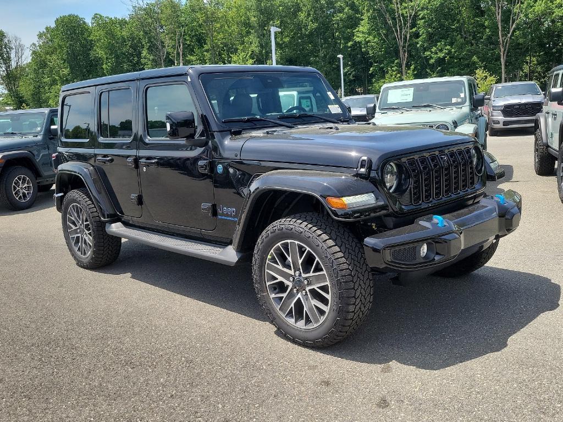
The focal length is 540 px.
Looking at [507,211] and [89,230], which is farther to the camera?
[89,230]

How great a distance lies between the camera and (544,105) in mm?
9633

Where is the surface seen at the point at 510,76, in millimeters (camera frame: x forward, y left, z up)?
(43594, -18455, 10878)

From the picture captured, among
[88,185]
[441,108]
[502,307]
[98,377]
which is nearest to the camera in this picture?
[98,377]

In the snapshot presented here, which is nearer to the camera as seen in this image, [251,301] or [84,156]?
[251,301]

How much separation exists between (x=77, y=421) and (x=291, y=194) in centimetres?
195

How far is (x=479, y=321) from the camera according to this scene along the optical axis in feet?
12.7

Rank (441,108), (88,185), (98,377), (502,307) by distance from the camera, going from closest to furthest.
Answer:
(98,377)
(502,307)
(88,185)
(441,108)

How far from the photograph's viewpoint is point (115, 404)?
3070mm

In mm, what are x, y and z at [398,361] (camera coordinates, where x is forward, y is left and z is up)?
(3391, -732, -943)

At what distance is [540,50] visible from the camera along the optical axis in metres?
42.3

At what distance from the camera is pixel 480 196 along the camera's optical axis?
4.16 m

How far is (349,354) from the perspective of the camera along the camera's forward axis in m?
3.53

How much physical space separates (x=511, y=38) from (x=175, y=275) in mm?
40719

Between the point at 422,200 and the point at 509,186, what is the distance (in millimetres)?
6199

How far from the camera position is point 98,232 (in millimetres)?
5543

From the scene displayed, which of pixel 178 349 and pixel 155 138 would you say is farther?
pixel 155 138

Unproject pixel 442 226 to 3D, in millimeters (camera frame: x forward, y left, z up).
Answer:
(3340, -996, -97)

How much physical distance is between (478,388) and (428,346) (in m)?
0.58

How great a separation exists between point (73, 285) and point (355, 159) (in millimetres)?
3374

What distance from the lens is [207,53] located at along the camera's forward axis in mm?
55531

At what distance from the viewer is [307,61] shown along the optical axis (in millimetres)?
56688

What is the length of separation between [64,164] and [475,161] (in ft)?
14.1
